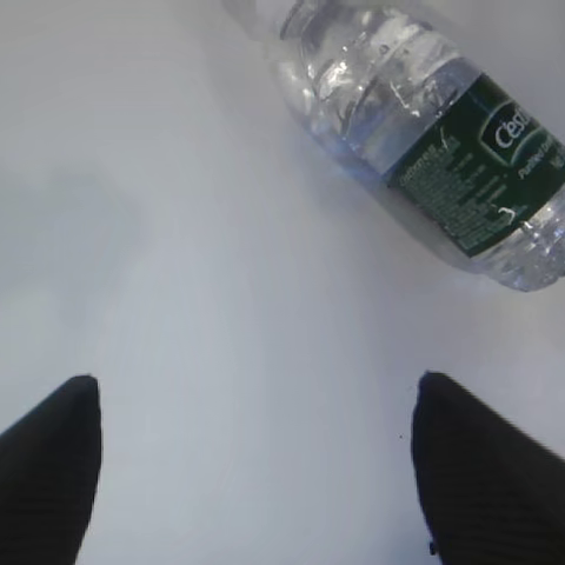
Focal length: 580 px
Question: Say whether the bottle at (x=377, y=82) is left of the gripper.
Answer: nope

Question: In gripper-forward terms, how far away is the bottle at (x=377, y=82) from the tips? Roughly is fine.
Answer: roughly 0.16m

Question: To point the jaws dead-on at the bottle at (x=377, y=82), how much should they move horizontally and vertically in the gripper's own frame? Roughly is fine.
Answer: right by 0.05m, then up by 0.06m

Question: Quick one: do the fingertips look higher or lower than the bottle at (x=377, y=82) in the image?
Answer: lower

